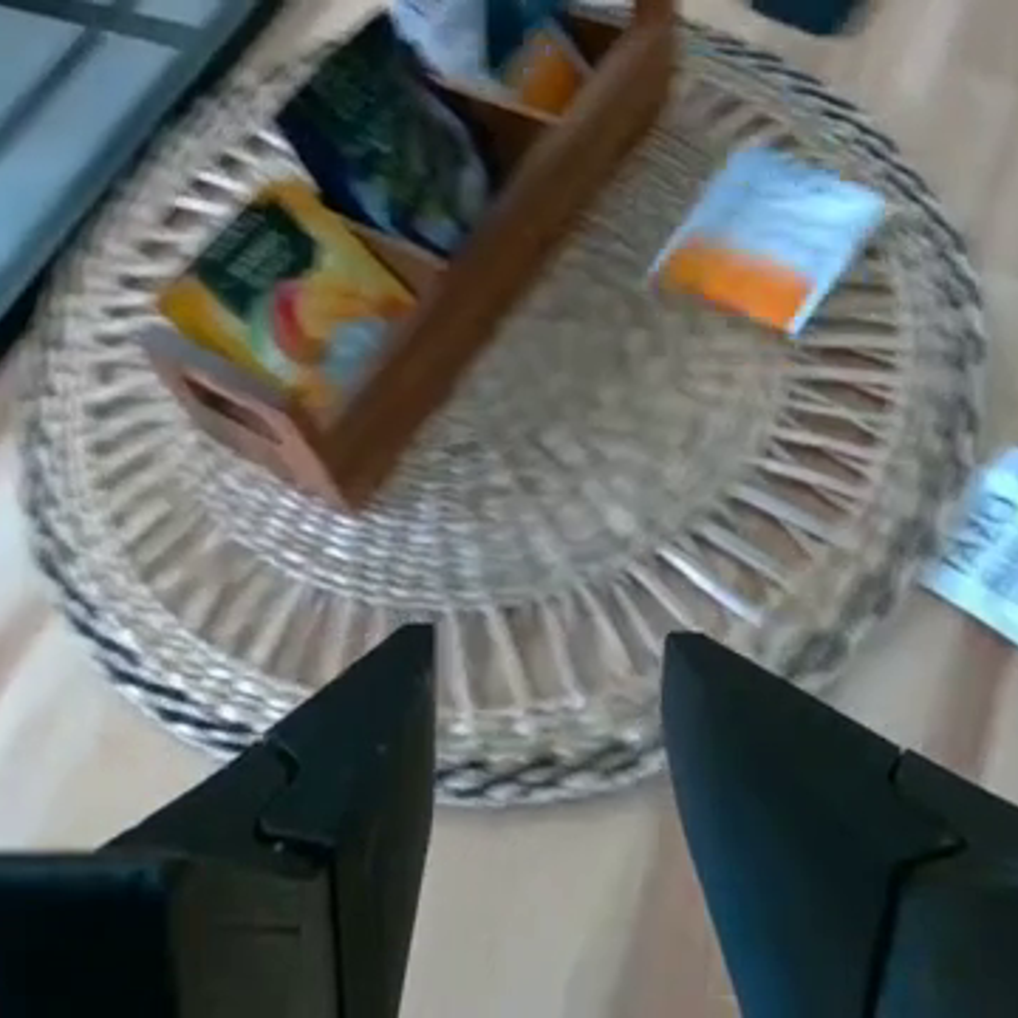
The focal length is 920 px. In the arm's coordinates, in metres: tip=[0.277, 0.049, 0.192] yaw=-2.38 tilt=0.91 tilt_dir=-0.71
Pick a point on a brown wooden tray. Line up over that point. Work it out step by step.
Brown wooden tray: at (507, 210)
Going straight down, the gripper lands at: (599, 915)
Offset right in the picture ≈ -0.017 m
Offset up in the picture ≈ 0.222 m
Picture right, in the arm's axes = (cos(yaw), sin(yaw)) = (cos(-2.38), sin(-2.38)) = (-0.724, -0.690)
Picture up, in the arm's axes = (-sin(yaw), cos(yaw)) = (0.690, -0.724)
Move = offset right × picture right + offset up × picture up = -0.017 × (-0.724, -0.690) + 0.222 × (0.690, -0.724) = (0.165, -0.149) m
Target = tip + move = (0.277, 0.049) + (0.165, -0.149) = (0.442, -0.100) m
Distance to move = √(0.165² + (-0.149)²) = 0.222 m
Already lined up (within 0.02 m)? 0.222 ≥ 0.02, so no
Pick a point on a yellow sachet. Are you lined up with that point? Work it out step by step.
Yellow sachet: at (284, 284)
Going straight down, the gripper lands at: (599, 915)
Offset right in the picture ≈ -0.090 m
Offset up in the picture ≈ 0.182 m
Picture right, in the arm's axes = (cos(yaw), sin(yaw)) = (cos(-2.38), sin(-2.38)) = (-0.724, -0.690)
Picture up, in the arm's axes = (-sin(yaw), cos(yaw)) = (0.690, -0.724)
Move = offset right × picture right + offset up × picture up = -0.090 × (-0.724, -0.690) + 0.182 × (0.690, -0.724) = (0.191, -0.070) m
Target = tip + move = (0.277, 0.049) + (0.191, -0.070) = (0.468, -0.021) m
Distance to move = √(0.191² + (-0.070)²) = 0.203 m
Lined up (within 0.02 m)? 0.203 ≥ 0.02, so no
